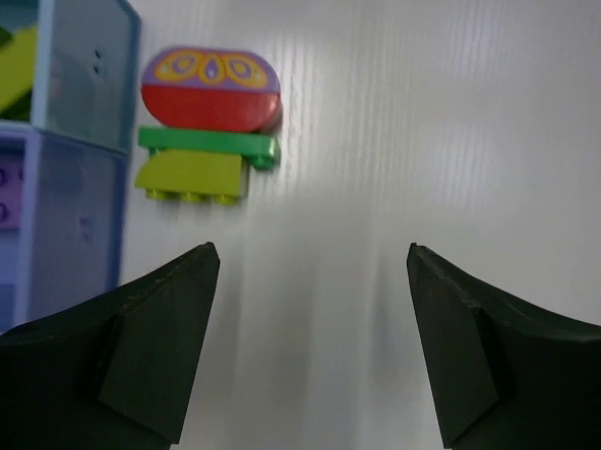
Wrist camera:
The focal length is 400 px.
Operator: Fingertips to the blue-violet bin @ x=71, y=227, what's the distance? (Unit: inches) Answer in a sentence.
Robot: It measures 3.9 in.
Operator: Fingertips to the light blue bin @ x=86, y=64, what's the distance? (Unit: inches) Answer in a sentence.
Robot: It measures 4.8 in.
